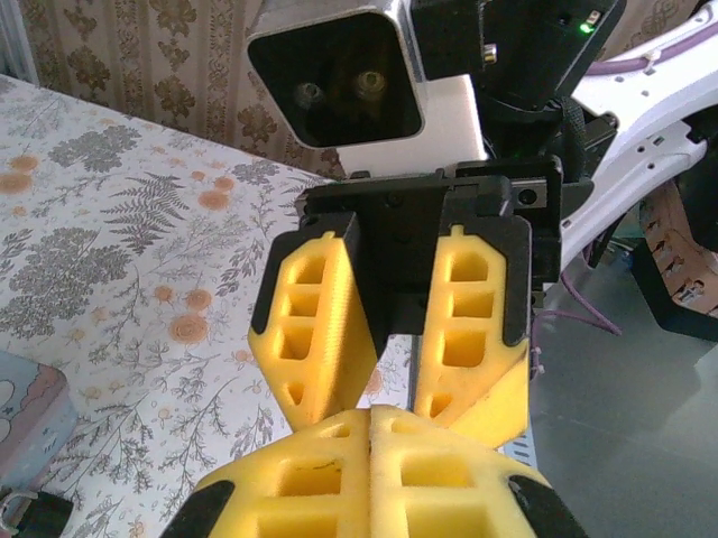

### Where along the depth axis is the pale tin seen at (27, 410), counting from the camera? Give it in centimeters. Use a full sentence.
The distance between the lens and the pale tin seen at (27, 410) is 31.3cm.

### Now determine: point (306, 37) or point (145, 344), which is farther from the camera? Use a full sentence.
In this photo, of point (306, 37) and point (145, 344), the more distant one is point (145, 344).

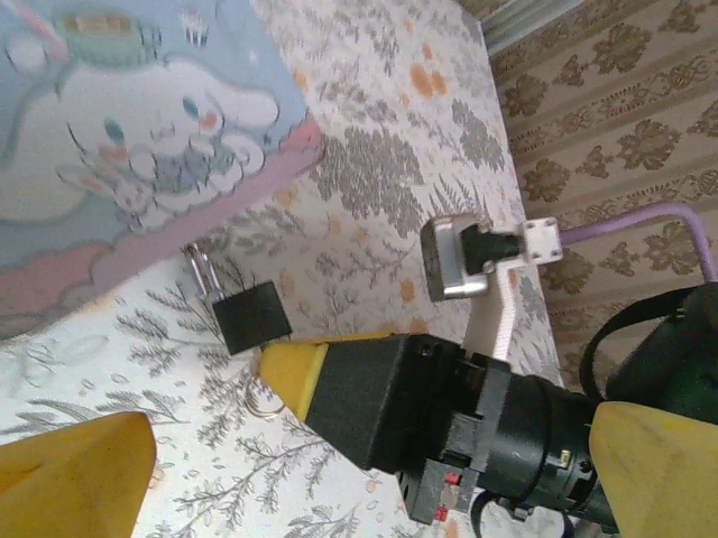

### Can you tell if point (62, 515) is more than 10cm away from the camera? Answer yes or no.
no

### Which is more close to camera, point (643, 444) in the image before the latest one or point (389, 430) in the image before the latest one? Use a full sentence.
Of point (643, 444) in the image before the latest one and point (389, 430) in the image before the latest one, the one in front from the camera's view is point (389, 430) in the image before the latest one.

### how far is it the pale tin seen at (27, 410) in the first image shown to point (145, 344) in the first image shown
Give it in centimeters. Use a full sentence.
The direct distance between the pale tin seen at (27, 410) in the first image shown and point (145, 344) in the first image shown works out to 13.9cm.

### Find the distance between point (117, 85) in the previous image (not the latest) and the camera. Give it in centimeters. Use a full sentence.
Measured from the camera, point (117, 85) in the previous image (not the latest) is 72.3cm away.

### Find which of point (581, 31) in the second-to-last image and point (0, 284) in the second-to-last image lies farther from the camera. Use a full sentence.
Of point (581, 31) in the second-to-last image and point (0, 284) in the second-to-last image, the more remote from the camera is point (0, 284) in the second-to-last image.

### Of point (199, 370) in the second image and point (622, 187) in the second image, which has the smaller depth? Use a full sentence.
For point (199, 370) in the second image versus point (622, 187) in the second image, closer to the camera is point (199, 370) in the second image.

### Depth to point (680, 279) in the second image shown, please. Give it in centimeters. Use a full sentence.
The camera's distance to point (680, 279) in the second image shown comes out to 54.9cm.

